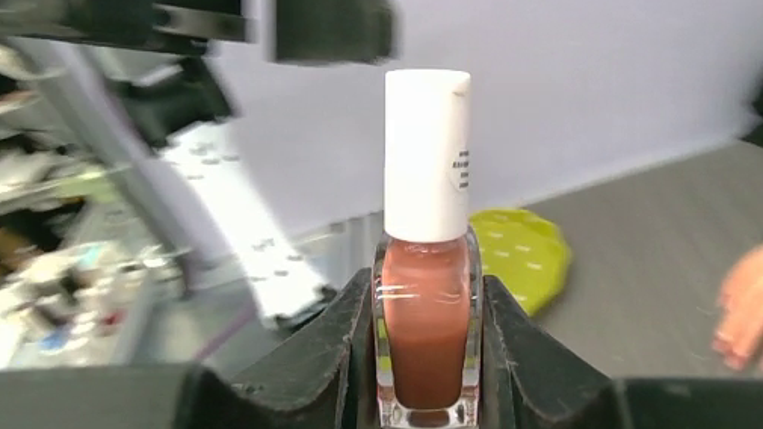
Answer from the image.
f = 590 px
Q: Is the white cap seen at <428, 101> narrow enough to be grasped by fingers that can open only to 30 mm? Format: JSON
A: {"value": true}
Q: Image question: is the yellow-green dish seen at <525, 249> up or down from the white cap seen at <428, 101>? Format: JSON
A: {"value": "down"}
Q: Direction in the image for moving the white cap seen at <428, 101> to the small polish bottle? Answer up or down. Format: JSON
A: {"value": "down"}
